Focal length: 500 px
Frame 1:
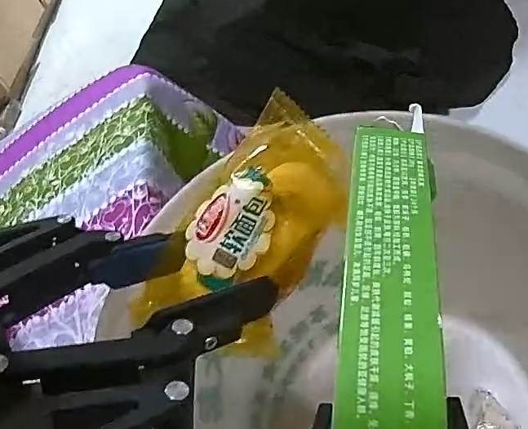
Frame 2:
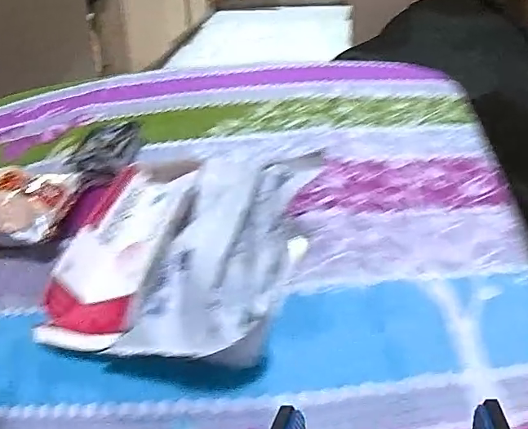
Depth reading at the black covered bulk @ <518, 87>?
Around 40.9 inches.

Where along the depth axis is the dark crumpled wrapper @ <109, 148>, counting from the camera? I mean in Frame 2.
Around 14.1 inches.

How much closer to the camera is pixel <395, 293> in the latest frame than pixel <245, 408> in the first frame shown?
3.3 inches.

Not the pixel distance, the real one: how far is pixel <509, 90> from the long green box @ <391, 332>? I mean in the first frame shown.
Around 40.8 inches.

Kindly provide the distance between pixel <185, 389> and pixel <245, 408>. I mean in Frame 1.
Around 8.3 inches.

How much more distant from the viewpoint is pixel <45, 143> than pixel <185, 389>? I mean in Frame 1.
Around 13.5 inches.

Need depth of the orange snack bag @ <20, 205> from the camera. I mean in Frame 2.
Around 11.3 inches.

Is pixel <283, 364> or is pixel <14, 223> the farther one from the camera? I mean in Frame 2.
Pixel <14, 223>.

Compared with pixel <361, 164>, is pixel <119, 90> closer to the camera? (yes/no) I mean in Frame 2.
No.

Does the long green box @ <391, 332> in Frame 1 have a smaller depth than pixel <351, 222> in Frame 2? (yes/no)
Yes.

